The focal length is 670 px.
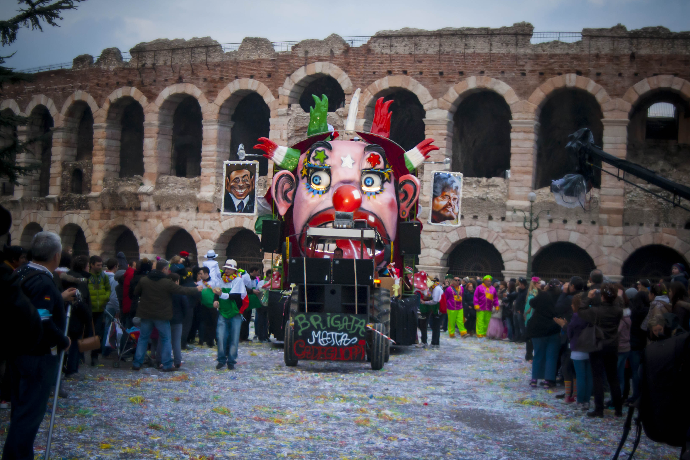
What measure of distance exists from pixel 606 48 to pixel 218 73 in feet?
43.4

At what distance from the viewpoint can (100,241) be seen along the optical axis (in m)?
26.0

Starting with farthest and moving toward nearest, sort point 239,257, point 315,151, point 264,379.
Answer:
point 239,257 > point 315,151 > point 264,379

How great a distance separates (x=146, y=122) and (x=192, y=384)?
18512 mm

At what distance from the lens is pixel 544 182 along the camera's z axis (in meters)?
23.7

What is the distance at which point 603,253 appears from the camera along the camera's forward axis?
801 inches

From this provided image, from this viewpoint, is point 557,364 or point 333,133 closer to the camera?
point 557,364

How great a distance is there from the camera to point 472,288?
16.7m

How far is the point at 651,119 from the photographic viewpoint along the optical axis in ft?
80.0

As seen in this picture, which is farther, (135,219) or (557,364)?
(135,219)

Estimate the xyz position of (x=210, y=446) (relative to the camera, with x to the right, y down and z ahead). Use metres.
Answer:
(-1.18, 1.89, 5.84)

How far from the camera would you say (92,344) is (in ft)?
16.7

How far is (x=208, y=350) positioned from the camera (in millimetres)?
12000

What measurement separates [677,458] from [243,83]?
2031 centimetres

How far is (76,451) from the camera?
214 inches

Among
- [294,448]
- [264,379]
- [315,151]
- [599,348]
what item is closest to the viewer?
[294,448]

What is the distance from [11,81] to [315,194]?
19.7ft

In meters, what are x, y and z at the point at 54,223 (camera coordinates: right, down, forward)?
(-11.86, -0.26, 27.22)

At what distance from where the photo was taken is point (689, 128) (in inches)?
855

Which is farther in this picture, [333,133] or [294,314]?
[333,133]

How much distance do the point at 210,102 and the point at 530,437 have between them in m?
20.1

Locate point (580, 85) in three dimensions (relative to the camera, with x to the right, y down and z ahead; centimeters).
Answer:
(732, -450, 2075)

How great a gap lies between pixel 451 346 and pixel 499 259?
8.32m
